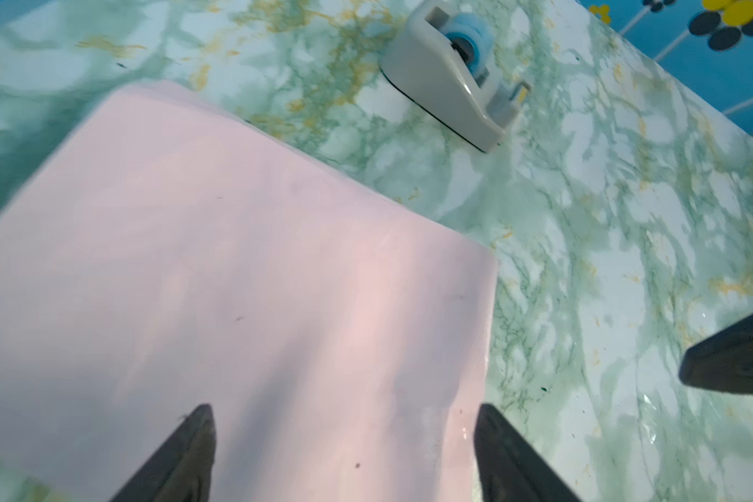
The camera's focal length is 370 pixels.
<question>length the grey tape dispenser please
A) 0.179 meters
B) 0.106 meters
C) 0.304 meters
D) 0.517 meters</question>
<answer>B</answer>
